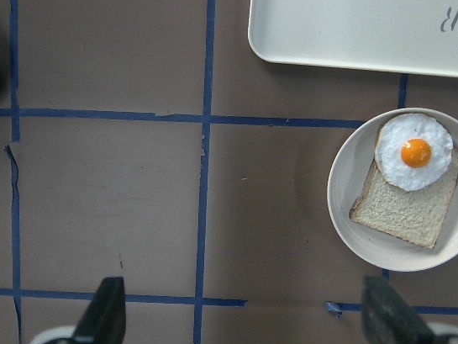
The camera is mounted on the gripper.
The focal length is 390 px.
Project the fingertip-to-bread vector onto the approach axis: how long is it? 312 mm
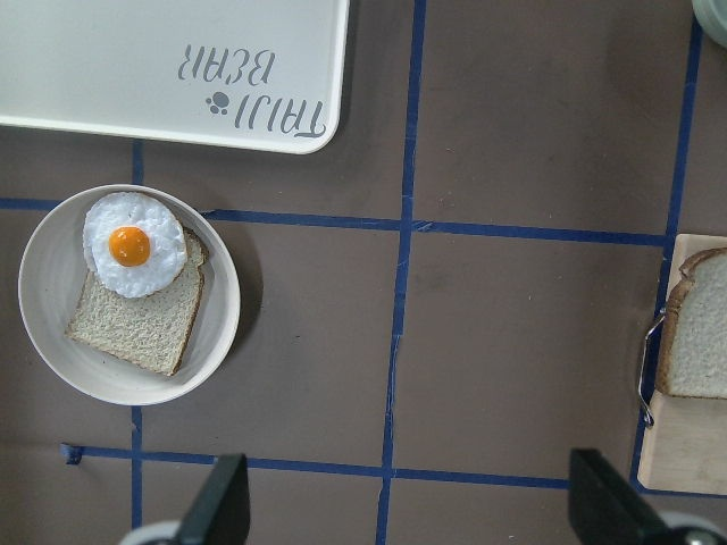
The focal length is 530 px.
Project the fingertip-to-bread located at (693, 352) vector onto the approach axis: how long is it? 298 mm
